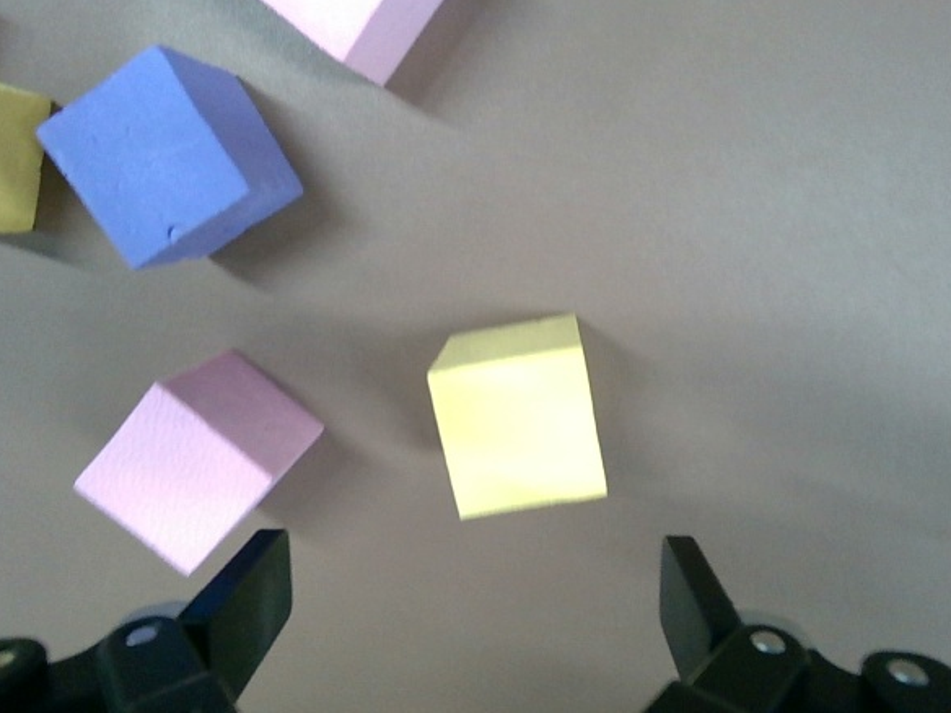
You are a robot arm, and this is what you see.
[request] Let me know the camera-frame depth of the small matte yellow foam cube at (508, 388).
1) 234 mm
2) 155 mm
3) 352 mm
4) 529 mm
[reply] 1
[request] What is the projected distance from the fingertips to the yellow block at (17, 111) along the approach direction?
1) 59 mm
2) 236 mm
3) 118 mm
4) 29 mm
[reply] 3
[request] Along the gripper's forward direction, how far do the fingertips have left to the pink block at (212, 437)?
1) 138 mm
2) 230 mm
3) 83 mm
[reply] 3
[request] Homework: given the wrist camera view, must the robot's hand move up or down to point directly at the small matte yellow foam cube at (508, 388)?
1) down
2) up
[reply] 2
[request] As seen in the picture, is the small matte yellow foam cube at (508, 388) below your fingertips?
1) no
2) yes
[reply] 1
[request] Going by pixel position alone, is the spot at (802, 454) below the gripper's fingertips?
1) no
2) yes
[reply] 1
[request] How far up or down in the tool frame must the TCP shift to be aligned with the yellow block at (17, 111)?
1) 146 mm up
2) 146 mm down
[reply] 1
